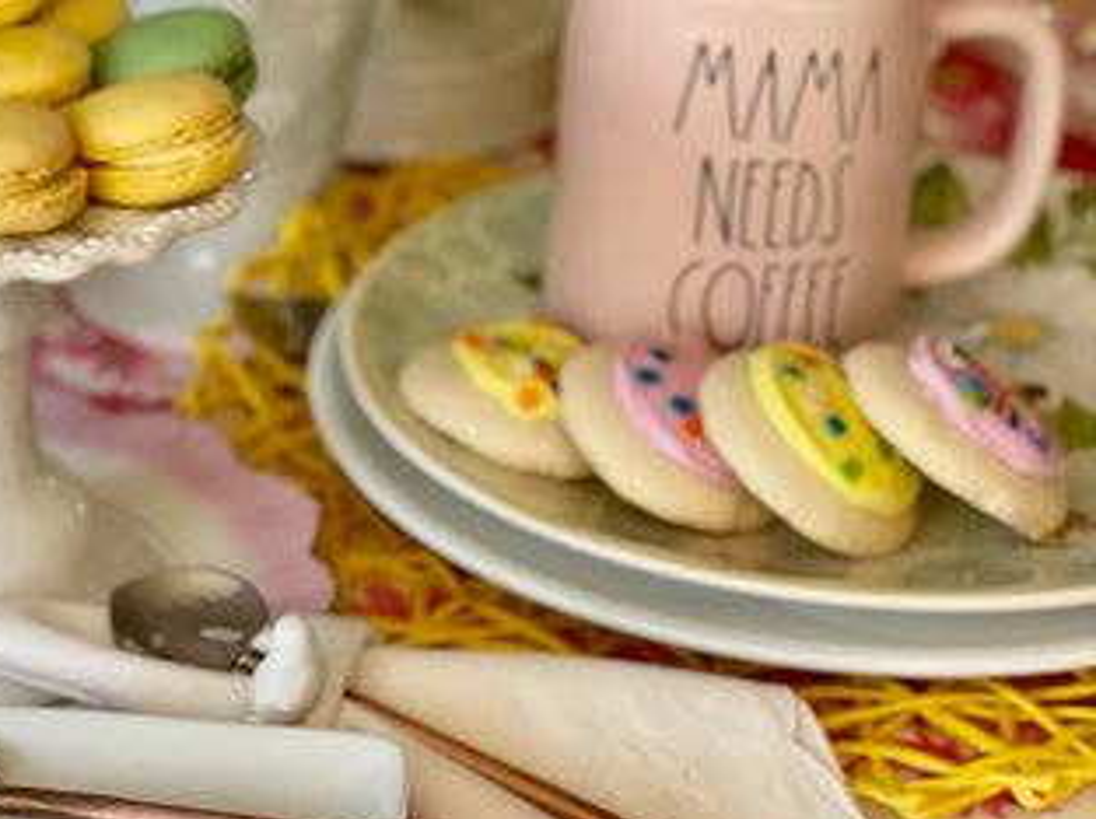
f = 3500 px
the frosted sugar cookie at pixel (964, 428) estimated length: 64 millimeters
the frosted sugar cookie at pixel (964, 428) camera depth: 842 millimeters
